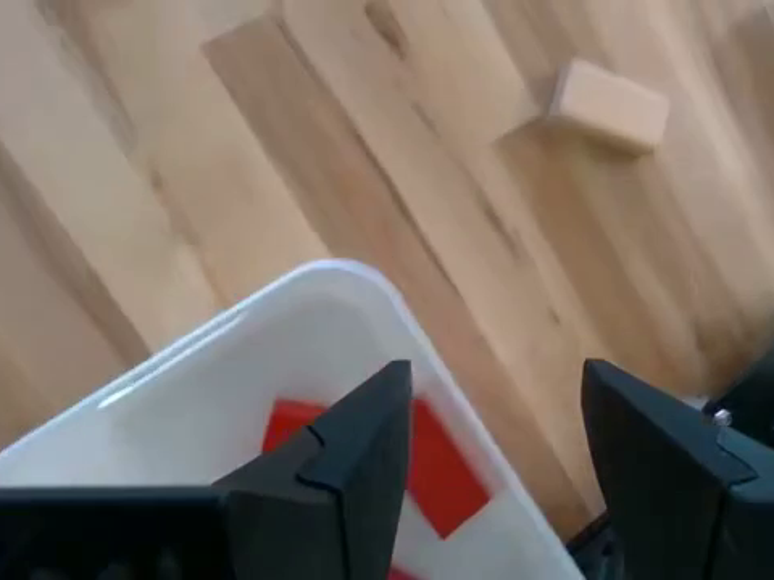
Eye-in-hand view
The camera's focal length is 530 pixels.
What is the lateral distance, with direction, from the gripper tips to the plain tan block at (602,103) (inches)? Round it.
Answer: 3in to the right
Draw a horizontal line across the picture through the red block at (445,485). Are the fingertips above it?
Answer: yes
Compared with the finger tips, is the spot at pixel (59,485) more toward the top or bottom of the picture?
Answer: bottom
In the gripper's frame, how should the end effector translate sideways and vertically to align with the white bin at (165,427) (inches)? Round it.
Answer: 5in to the left / 3in down
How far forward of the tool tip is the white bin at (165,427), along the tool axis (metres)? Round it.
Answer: 0.10m
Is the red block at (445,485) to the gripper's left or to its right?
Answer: left
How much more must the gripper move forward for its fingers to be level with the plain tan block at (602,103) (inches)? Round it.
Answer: 8in
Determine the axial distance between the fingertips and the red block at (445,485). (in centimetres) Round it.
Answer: 11cm
